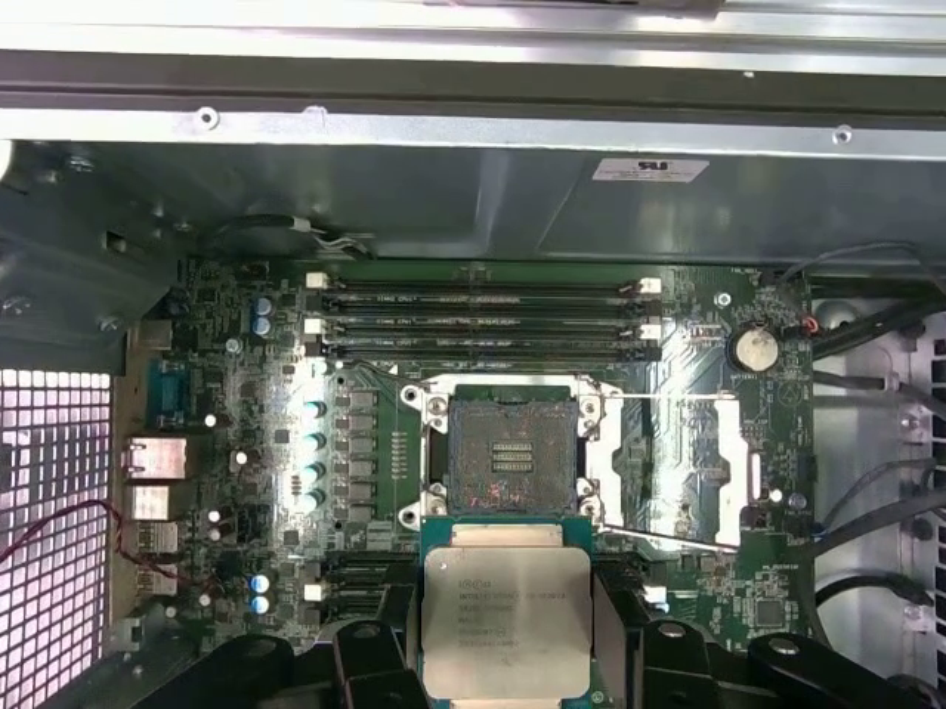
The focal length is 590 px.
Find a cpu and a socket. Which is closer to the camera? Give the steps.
Cpu: at (506, 613), depth ~ 14.4 cm
Socket: at (509, 449), depth ~ 26.9 cm
Compare the depths: 14.4 < 26.9
Closer: cpu
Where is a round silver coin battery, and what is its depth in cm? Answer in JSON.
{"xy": [756, 349], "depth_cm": 27.1}
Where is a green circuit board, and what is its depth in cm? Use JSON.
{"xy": [237, 370], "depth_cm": 27.1}
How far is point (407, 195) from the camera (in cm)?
18.7
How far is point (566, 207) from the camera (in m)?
0.20
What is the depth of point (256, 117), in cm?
12.4
